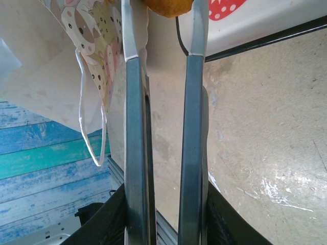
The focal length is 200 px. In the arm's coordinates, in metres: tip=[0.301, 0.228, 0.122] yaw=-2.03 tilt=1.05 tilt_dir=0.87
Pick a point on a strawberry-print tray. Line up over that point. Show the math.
Strawberry-print tray: pixel (265, 20)
Spot straight below the gripper: (298, 141)
Gap right in the picture ≈ -0.035 m
Gap up in the picture ≈ 0.090 m
Picture right, in the arm's axes = (cos(yaw), sin(yaw)) = (cos(-2.03), sin(-2.03)) = (-0.443, -0.896)
Picture up, in the arm's axes = (-sin(yaw), cos(yaw)) = (0.896, -0.443)
Move = gap right × picture right + gap up × picture up = -0.035 × (-0.443, -0.896) + 0.090 × (0.896, -0.443) = (0.096, -0.009) m
Target = tip + move = (0.301, 0.228) + (0.096, -0.009) = (0.397, 0.219) m
Length of the move = √(0.096² + (-0.009)²) = 0.096 m
Lined up to begin with (within 0.02 m)? 0.096 ≥ 0.02, so no
